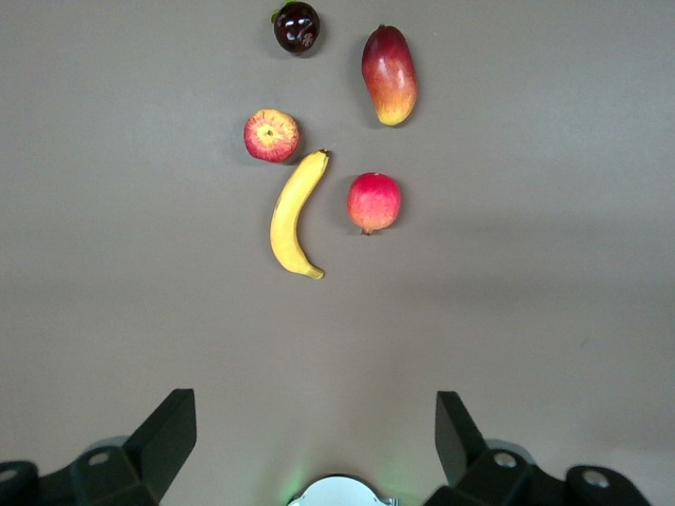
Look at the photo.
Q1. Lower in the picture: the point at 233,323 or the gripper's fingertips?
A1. the gripper's fingertips

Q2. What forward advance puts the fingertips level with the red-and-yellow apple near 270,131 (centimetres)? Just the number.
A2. 39.2

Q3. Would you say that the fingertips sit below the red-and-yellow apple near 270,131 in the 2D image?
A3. yes

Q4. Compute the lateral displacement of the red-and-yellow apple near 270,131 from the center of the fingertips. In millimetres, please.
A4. 83 left

